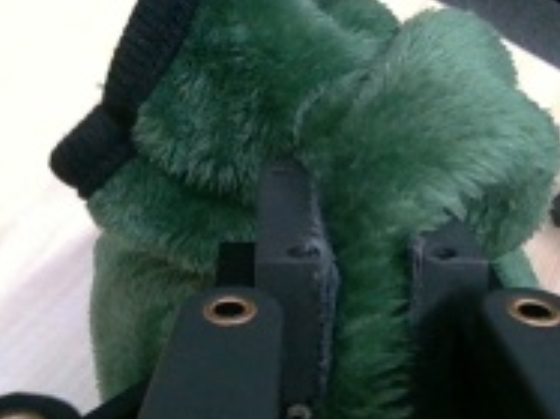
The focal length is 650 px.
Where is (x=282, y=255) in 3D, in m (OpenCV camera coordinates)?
(0.000, 0.006, 0.082)

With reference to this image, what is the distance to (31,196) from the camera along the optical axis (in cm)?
30.7

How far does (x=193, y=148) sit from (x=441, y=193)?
55 millimetres

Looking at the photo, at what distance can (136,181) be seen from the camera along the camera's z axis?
135mm

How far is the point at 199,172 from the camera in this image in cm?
12.8

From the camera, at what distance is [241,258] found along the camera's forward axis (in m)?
0.091

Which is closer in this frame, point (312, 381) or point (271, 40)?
point (312, 381)

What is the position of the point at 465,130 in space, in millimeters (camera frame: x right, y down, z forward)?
(27, -11, 93)

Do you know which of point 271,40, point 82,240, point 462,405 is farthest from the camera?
point 82,240

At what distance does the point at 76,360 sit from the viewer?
0.892ft

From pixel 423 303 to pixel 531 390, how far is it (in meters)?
0.022

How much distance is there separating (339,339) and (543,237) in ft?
0.972

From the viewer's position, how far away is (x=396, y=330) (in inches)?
3.35

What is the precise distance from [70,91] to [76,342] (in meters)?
0.139

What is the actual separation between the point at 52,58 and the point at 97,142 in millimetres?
246

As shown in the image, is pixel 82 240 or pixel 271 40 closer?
pixel 271 40

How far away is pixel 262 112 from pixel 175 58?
0.022m

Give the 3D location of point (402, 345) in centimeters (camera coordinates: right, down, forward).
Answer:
(1.6, 1.7, 8.5)

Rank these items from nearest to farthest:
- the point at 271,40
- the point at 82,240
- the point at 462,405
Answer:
the point at 462,405 < the point at 271,40 < the point at 82,240

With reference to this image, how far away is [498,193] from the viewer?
0.306ft

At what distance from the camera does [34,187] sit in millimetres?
309

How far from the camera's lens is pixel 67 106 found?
33.8cm

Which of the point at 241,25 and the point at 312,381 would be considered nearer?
the point at 312,381
